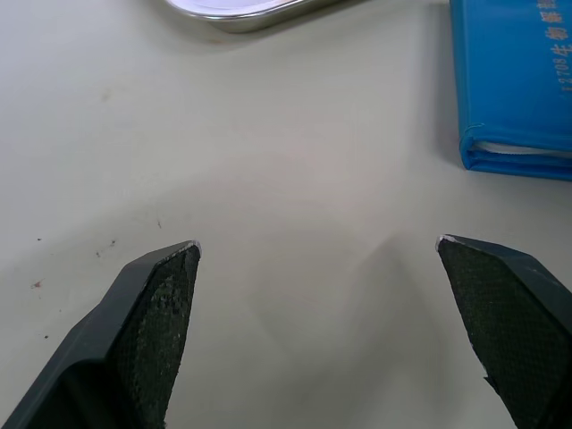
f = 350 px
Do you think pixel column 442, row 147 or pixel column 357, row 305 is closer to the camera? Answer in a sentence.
Looking at pixel column 442, row 147 and pixel column 357, row 305, the camera sits closer to pixel column 357, row 305.

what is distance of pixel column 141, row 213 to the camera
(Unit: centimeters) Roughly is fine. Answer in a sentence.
Pixel column 141, row 213 appears at a camera distance of 15 centimeters.

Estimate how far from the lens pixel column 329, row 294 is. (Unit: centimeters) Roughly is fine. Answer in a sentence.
Looking through the camera, pixel column 329, row 294 is about 12 centimeters away.

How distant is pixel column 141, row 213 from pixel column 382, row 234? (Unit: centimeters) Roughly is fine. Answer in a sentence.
distance from pixel column 382, row 234 to pixel column 141, row 213 is roughly 10 centimeters

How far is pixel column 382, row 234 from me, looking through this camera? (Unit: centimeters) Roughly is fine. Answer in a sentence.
Pixel column 382, row 234 is at a depth of 14 centimeters.

